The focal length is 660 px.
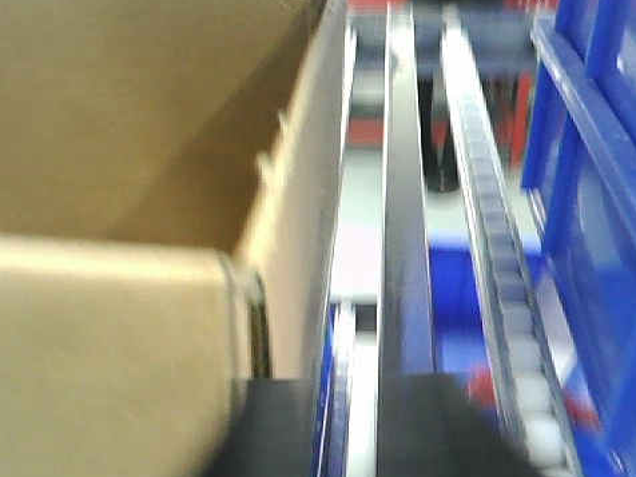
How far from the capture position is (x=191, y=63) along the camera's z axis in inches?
14.99

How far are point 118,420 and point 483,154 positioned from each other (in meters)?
0.619

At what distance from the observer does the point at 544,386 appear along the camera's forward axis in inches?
17.68

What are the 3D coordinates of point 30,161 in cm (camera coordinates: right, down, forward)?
(-17.3, -4.7, 41.1)

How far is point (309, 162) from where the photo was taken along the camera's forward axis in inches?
8.56

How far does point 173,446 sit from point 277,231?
4.7 cm

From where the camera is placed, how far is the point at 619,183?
33.5 cm

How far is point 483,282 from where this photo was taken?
0.553 metres

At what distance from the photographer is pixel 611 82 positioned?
411mm

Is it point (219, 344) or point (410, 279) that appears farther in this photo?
point (410, 279)

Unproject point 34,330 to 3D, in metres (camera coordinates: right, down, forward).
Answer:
(-0.043, 0.014, 0.103)

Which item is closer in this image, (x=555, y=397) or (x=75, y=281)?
(x=75, y=281)

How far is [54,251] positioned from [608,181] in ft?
1.057

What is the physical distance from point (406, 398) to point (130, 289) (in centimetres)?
4.4

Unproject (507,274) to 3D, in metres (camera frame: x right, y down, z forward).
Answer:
(0.153, 0.029, 0.533)

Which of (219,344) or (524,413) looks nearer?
(219,344)

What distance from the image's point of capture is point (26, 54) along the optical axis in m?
0.372

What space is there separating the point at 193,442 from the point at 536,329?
416mm

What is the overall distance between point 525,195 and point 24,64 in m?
0.431

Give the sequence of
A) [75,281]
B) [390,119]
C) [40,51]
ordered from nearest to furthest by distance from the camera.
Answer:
[75,281] → [40,51] → [390,119]

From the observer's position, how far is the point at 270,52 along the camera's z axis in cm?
37.6

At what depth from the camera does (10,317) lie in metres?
0.102

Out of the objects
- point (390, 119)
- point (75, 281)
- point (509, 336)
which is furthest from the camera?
point (390, 119)
